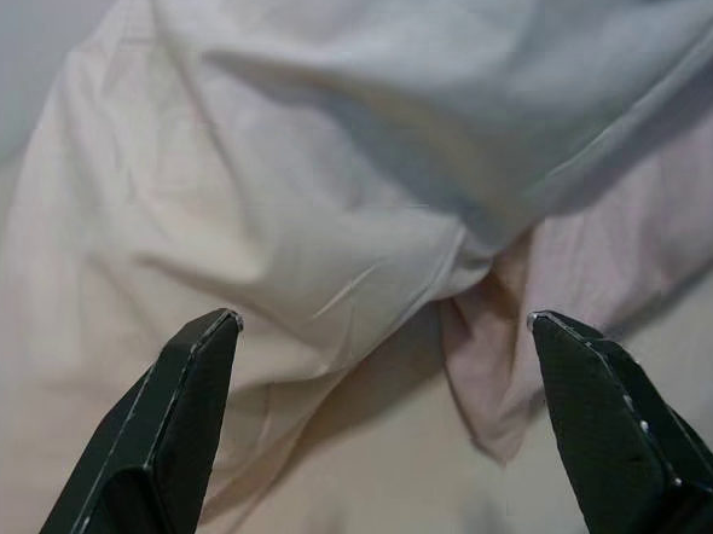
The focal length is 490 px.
the spot at pixel (58, 452) vs the spot at pixel (272, 299) nearer:
The spot at pixel (272, 299).
the spot at pixel (492, 23) vs the spot at pixel (266, 329) nearer:
The spot at pixel (492, 23).
the spot at pixel (374, 61) vs the spot at pixel (120, 150) nearer:
The spot at pixel (374, 61).
the spot at pixel (296, 357) camera depth:
19.2 cm.
the spot at pixel (120, 150) to the spot at pixel (272, 299) dist:
10.1 cm.
